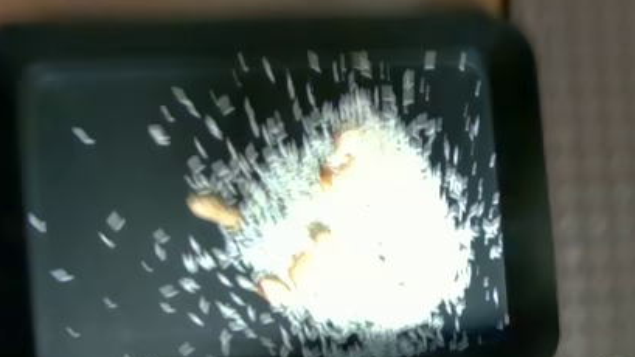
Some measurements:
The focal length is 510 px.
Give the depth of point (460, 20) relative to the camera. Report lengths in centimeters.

26.0 centimeters

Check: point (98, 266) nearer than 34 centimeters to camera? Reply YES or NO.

YES

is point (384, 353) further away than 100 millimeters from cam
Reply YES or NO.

YES

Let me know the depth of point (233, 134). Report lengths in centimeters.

27.6 centimeters

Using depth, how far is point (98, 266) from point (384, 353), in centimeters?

15.5 centimeters

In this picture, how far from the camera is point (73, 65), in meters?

0.274 meters

